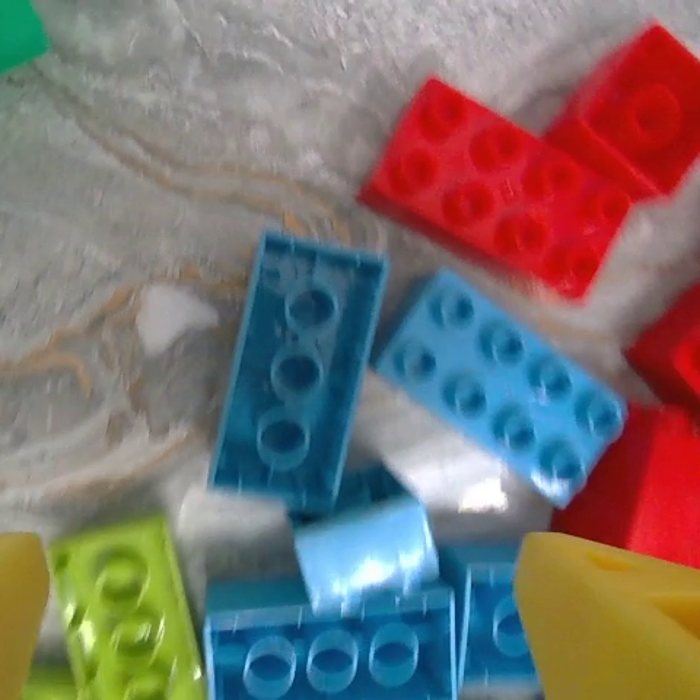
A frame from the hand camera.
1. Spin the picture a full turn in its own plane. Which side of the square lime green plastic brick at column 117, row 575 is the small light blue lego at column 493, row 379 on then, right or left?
right
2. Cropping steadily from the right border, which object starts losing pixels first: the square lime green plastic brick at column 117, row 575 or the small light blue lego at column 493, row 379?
the small light blue lego
